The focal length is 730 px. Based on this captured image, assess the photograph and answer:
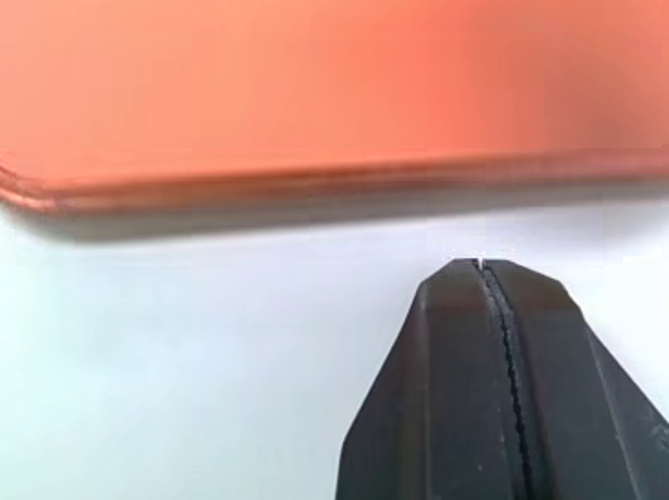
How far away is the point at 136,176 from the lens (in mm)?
99

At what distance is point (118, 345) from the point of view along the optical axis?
4.06 inches

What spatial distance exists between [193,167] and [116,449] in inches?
1.55

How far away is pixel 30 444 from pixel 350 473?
56 mm

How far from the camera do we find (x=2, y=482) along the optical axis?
0.101m

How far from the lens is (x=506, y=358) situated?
0.226 feet

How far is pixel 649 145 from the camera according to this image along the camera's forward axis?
109 mm

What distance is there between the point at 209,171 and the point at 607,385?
6.0cm

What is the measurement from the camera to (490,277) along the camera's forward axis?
0.082 meters

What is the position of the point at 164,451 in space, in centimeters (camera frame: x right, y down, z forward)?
(-2.3, 2.7, 10.2)

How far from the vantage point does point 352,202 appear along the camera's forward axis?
106 mm

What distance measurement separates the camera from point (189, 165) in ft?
0.328

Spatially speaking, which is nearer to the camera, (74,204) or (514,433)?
(514,433)

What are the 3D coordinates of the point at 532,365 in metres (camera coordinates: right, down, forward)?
(0.018, 0.011, 0.066)

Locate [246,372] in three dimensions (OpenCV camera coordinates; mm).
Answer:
(-12, 17, 103)

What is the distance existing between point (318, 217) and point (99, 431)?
0.042 meters

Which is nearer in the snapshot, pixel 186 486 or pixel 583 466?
pixel 583 466

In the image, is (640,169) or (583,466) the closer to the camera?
(583,466)

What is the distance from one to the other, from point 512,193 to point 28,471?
7.8 cm

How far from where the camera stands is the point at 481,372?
0.068m

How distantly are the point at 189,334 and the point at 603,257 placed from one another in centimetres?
6.4
